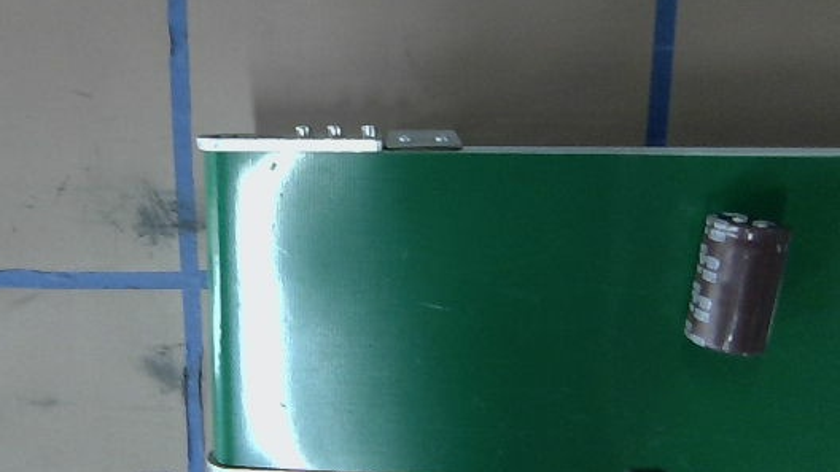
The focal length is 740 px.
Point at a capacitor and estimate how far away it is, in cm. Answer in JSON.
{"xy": [742, 253], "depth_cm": 29.2}
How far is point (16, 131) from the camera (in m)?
0.40
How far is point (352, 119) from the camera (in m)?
0.38
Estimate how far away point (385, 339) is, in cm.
33.1
